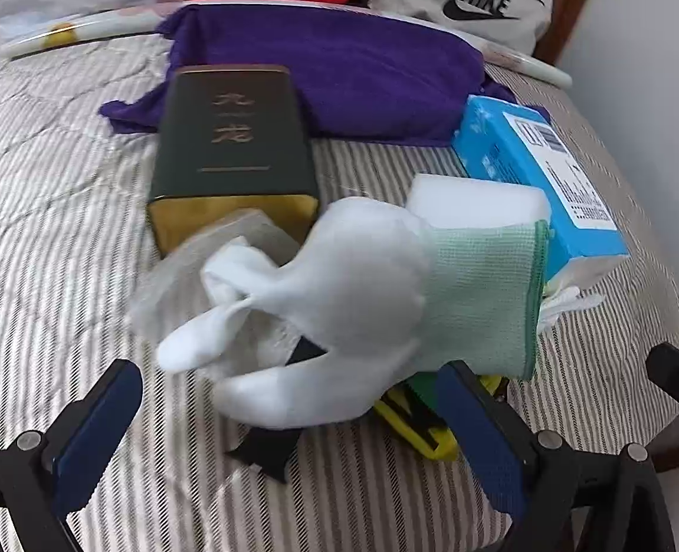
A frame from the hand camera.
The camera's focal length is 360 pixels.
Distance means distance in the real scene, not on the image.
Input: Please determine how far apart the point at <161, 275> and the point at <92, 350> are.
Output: 5.6 cm.
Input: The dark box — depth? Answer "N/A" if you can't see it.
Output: 15.5 cm.
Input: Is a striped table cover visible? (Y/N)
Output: Y.
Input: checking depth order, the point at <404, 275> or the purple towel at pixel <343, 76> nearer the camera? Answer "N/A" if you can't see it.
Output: The point at <404, 275>.
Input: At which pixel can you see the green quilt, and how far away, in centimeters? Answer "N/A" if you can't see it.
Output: N/A
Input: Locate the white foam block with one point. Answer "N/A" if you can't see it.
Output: <479, 200>
